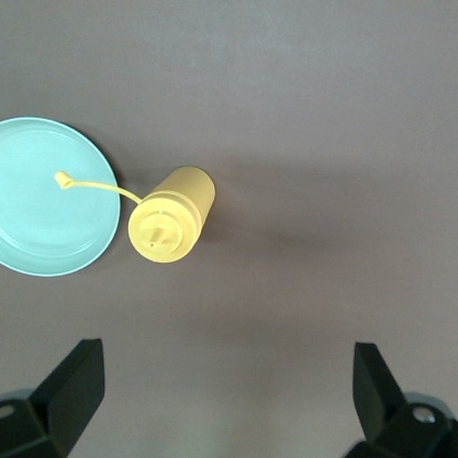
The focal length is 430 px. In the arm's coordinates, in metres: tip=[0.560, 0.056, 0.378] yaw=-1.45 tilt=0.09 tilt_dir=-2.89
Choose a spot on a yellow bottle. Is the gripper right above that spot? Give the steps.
Yellow bottle: pixel (166, 222)
Where the gripper would land: (245, 180)
Error right in the image: about -0.066 m
Error up in the image: about -0.007 m
Image right, in the arm's axes = (cos(yaw), sin(yaw)) = (cos(-1.45), sin(-1.45)) = (0.121, -0.993)
Image up, in the arm's axes = (-sin(yaw), cos(yaw)) = (0.993, 0.121)
Move = error right * image right + error up * image up = -0.066 * (0.121, -0.993) + (-0.007) * (0.993, 0.121) = (-0.015, 0.065) m
Goal = tip + move = (0.560, 0.056) + (-0.015, 0.065) = (0.545, 0.121) m
Distance to move = sqrt((-0.015)^2 + 0.065^2) = 0.067 m
Lined up (within 0.02 m)? 0.067 >= 0.02, so no
